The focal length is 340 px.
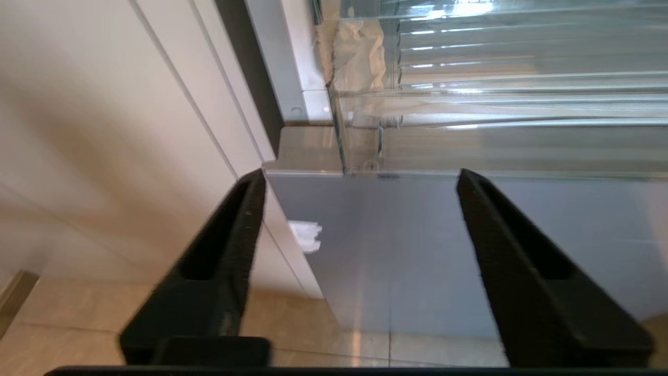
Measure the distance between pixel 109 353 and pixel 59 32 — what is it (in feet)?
3.443

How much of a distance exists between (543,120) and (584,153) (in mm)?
49

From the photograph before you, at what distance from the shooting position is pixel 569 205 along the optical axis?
0.350 m

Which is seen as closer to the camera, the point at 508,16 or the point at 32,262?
the point at 508,16

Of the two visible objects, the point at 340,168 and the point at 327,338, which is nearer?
the point at 340,168

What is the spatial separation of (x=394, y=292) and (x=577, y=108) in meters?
0.428

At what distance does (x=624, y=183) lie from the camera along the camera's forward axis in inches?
12.35

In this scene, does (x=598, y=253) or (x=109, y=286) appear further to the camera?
(x=109, y=286)

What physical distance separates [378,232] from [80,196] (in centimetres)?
56.1

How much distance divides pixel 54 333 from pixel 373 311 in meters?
1.049

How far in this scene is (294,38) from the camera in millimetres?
302

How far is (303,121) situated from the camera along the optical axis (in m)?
0.383

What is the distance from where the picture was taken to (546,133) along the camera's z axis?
34.0 cm

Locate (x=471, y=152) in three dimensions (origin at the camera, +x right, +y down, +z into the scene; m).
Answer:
(0.135, -0.032, 0.336)

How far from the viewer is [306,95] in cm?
35.4

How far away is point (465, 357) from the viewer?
932 millimetres

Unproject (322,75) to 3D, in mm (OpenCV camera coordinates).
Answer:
(-12, -107, 335)

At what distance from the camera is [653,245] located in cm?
40.4

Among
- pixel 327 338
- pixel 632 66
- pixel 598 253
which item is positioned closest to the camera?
pixel 632 66

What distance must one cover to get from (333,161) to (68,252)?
92.9 centimetres

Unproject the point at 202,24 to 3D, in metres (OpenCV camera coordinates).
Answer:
(-0.122, -0.148, 0.315)

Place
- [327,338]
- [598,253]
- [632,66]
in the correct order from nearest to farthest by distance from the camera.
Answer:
[632,66] < [598,253] < [327,338]

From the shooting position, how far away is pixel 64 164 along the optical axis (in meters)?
0.541
